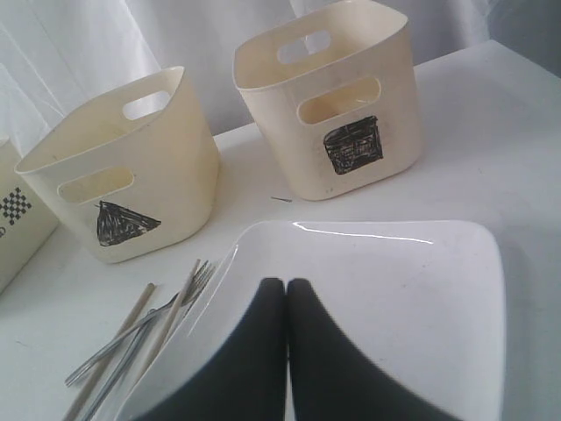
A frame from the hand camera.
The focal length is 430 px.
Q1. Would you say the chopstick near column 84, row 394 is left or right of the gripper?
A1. left

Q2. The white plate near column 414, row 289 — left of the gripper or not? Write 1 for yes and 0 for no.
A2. 0

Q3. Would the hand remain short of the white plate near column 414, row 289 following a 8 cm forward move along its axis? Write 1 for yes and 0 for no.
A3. 1

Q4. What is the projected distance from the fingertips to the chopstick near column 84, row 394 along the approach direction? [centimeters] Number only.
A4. 18.3

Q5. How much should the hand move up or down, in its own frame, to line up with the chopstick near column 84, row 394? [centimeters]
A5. down by 21.0

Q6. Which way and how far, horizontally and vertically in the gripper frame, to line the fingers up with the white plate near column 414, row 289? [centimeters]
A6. right by 10.1; down by 10.7

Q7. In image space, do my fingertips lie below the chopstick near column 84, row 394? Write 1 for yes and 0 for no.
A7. 0

